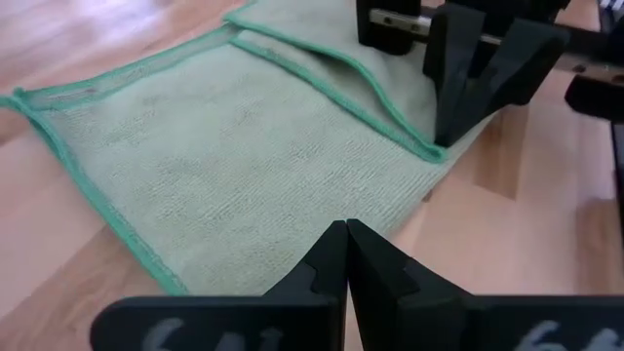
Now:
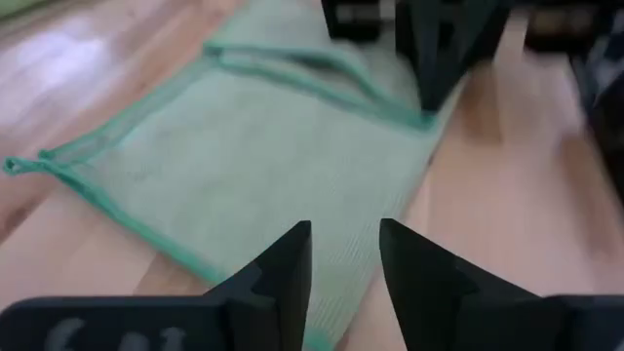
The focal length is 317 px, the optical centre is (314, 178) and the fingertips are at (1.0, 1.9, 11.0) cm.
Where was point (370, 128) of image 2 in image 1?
[373, 143]
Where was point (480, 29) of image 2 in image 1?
[518, 67]
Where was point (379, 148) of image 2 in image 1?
[377, 167]
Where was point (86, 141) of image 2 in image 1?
[70, 89]
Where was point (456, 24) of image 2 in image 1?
[494, 56]
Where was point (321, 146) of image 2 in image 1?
[313, 151]
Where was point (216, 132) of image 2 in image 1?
[207, 110]
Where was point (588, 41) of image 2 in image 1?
out of view
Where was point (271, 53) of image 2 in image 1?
[289, 41]
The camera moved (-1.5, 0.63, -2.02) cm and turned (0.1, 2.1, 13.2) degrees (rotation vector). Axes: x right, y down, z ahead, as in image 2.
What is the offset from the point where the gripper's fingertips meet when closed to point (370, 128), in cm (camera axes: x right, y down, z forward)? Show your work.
Match in image 1: (373, 143)
Lens distortion: small
With the camera's turn undone = (373, 143) rotated by (-0.1, -2.1, -13.2) degrees = (352, 133)
Parallax in x = 352 − 370 = -18 px
Pixels from centre = 352 − 314 = 38 px
Depth = (focal length × move right − pixels from centre × move ahead) / parallax = (317 × (-1.5) − 38 × (-2.02)) / (-18) = (-475.5 − (-76.76)) / (-18) = -398.74 / (-18) = 22.2 cm
Right of the camera = (x − centre x) × depth / focal length = (370 − 314) × 22.2 / 317 = 3.9 cm
Down from the camera = (y − centre y) × depth / focal length = (128 − 178) × 22.2 / 317 = -3.5 cm
From the fingertips = (right, down, depth) − fingertips = (3.9, -3.5, 22.2) − (1.0, 1.9, 11.0) = (2.9, -5.4, 11.2) cm
Between the fingers? no
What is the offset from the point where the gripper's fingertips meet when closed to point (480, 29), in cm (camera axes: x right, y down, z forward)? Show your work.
Match in image 1: (518, 67)
Lens distortion: small
With the camera's turn undone = (518, 67) rotated by (-0.1, -2.1, -13.2) degrees = (472, 29)
Parallax in x = 472 − 480 = -8 px, too small to triangulate
Depth ≈ 19.5 cm
Right of the camera ≈ 10.3 cm
Down from the camera ≈ -9.3 cm
From the fingertips = (right, down, depth) − fingertips = (10.3, -9.3, 19.5) − (1.0, 1.9, 11.0) = (9.3, -11.2, 8.5) cm
Between the fingers? no
